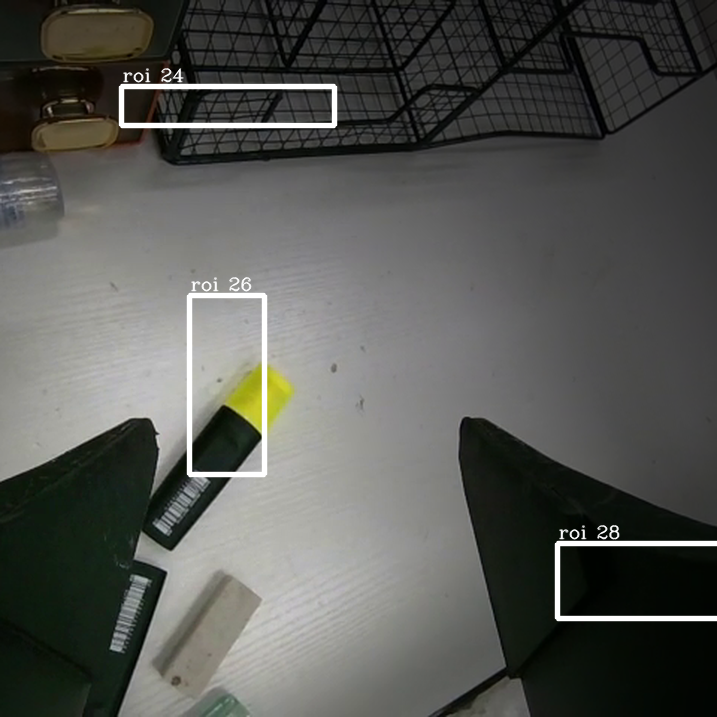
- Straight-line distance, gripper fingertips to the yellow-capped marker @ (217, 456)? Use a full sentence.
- The yellow-capped marker @ (217, 456) sits 0.154 m from the gripper's fingertips.
